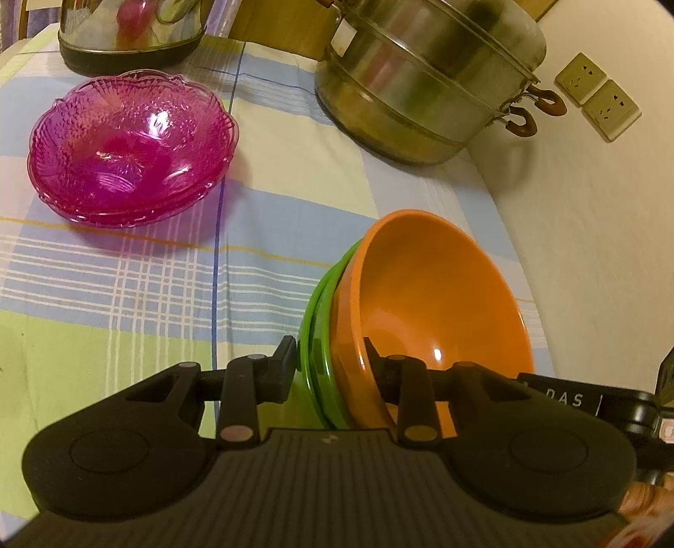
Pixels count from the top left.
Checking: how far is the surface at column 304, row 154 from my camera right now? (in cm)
34.7 centimeters

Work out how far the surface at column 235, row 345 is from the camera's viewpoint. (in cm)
21.5 centimeters

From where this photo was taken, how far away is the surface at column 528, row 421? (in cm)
5.6 centimeters

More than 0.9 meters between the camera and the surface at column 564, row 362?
No

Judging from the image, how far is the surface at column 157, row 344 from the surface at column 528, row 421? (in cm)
21.3 centimeters

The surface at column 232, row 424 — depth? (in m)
0.063 meters

